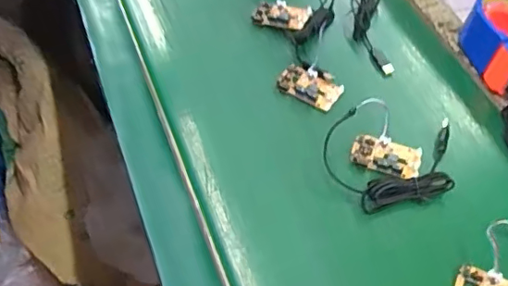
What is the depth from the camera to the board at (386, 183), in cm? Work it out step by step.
Edges: (350, 108), (431, 199)
Real size across the line of sight ≈ 13.5 cm
Apparent size = √((431 - 350)² + (199 - 108)²) = 122 px
Focal length ≈ 540 px
Distance = focal length × real size / apparent size = 540 × 13.5 / 122 = 59.8 cm
